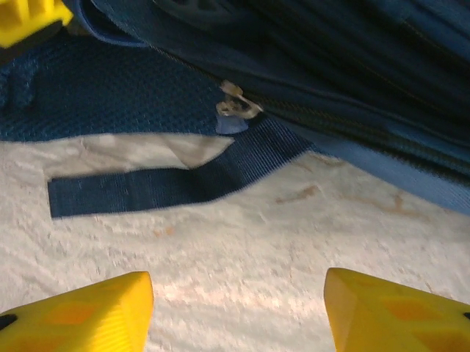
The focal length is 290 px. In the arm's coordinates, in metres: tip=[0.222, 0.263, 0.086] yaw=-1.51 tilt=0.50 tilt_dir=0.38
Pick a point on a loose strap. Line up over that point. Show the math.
Loose strap: pixel (132, 192)
Spot straight below the gripper: (259, 240)
Error right in the picture ~ -0.075 m
Error up in the picture ~ 0.028 m
Picture right, in the arm's axes = (cos(yaw), sin(yaw)) = (cos(-1.51), sin(-1.51)) = (0.061, -0.998)
Picture up, in the arm's axes = (-sin(yaw), cos(yaw)) = (0.998, 0.061)
Move = error right * picture right + error up * picture up = -0.075 * (0.061, -0.998) + 0.028 * (0.998, 0.061) = (0.023, 0.077) m
Goal = tip + move = (0.222, 0.263) + (0.023, 0.077) = (0.245, 0.340) m
Length of the move = sqrt(0.023**2 + 0.077**2) = 0.080 m
Lined up already (within 0.02 m)? 0.080 >= 0.02, so no
